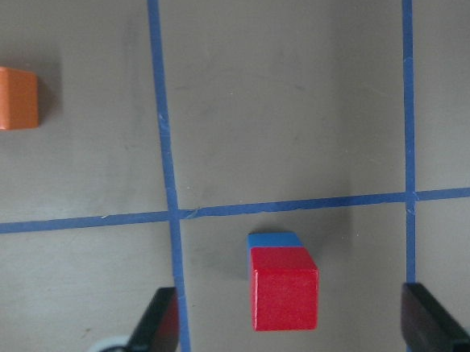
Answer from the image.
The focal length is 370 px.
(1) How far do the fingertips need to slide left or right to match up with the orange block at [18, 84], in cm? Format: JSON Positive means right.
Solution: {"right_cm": -21.1}
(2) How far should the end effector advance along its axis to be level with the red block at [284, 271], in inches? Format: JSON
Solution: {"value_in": 4.2}
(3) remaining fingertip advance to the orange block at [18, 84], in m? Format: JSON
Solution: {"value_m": 0.159}
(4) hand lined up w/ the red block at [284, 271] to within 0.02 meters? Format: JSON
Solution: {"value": false}
